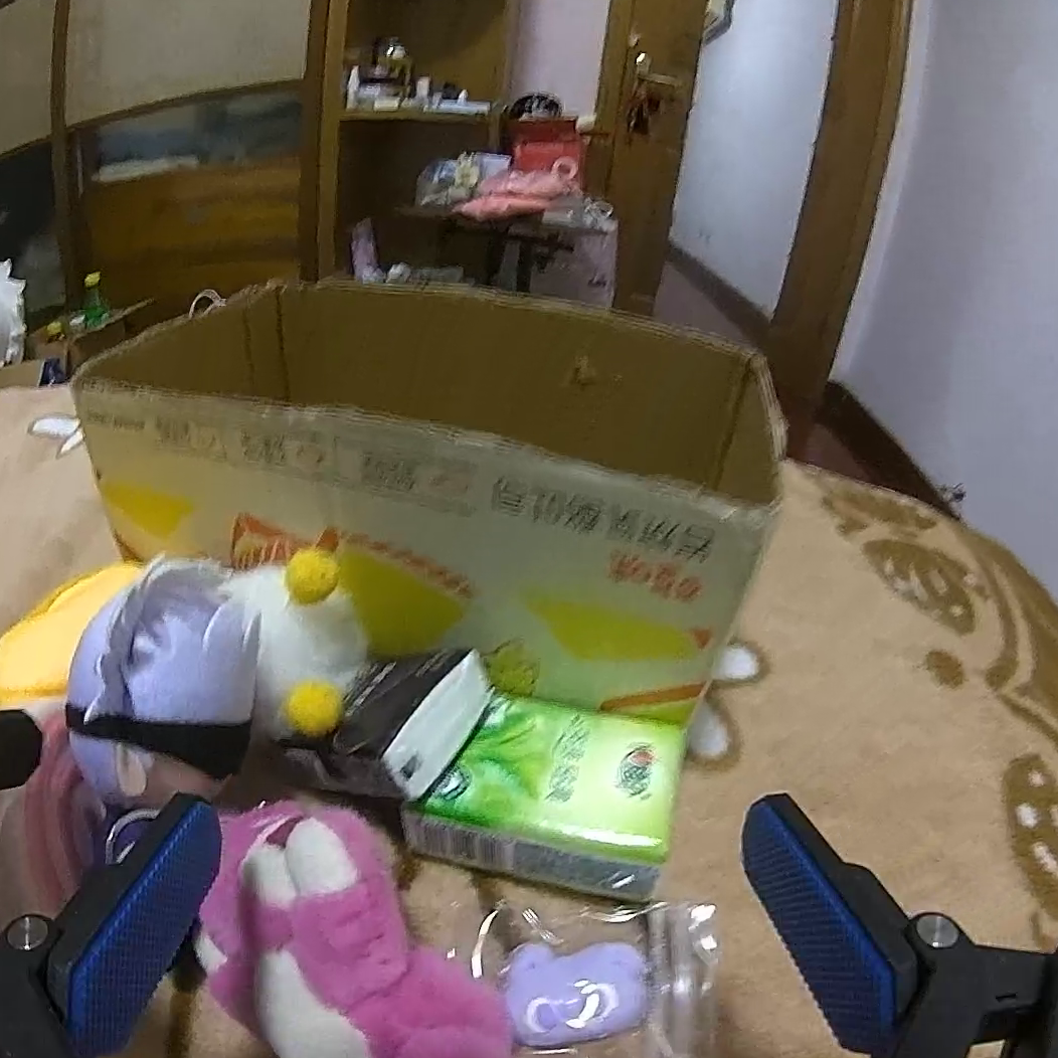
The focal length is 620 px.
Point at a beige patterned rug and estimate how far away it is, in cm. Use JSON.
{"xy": [900, 681], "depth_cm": 23.9}
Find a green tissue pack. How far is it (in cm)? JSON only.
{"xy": [554, 795], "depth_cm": 16.3}
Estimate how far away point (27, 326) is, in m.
1.226
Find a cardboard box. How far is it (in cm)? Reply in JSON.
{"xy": [471, 445], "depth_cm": 14.7}
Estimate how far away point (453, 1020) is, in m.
0.109
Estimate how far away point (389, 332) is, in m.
0.280
